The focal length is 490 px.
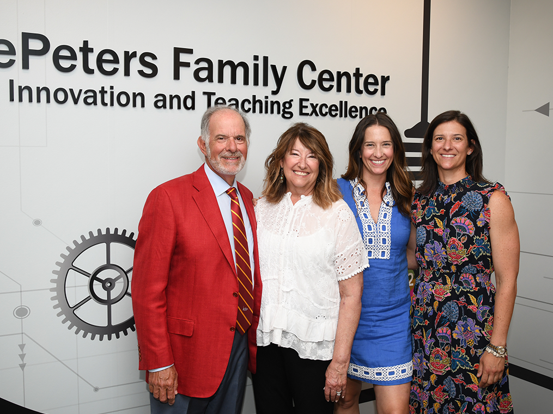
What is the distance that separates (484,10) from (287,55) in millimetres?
1659

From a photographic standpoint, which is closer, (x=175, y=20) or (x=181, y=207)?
(x=181, y=207)

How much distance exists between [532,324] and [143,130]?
114 inches

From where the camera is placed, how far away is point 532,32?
11.3 ft

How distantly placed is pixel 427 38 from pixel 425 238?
5.74 feet

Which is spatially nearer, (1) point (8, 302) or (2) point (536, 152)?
(1) point (8, 302)

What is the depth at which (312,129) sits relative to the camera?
2131mm

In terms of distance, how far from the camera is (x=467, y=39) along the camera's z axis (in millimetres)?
3495

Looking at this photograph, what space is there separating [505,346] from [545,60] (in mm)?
2210

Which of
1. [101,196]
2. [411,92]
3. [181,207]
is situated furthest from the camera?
[411,92]

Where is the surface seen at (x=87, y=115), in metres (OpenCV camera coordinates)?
(-0.91, -0.44, 2.33)

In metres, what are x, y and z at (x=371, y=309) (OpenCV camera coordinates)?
(0.43, 0.46, 2.22)

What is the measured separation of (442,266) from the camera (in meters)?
2.15

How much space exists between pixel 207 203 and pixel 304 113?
1.15 meters

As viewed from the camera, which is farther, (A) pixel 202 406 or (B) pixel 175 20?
(B) pixel 175 20

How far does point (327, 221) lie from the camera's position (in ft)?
6.67

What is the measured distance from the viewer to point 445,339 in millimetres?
2142

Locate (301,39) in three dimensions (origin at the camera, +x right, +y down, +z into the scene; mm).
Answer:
(142, -981, 2876)

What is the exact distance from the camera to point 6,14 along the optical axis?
2.14 m

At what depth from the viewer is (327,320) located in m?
2.05

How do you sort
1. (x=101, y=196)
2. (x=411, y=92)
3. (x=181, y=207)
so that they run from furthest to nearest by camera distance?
(x=411, y=92)
(x=101, y=196)
(x=181, y=207)

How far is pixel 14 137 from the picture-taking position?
219 centimetres

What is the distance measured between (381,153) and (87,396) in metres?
1.88
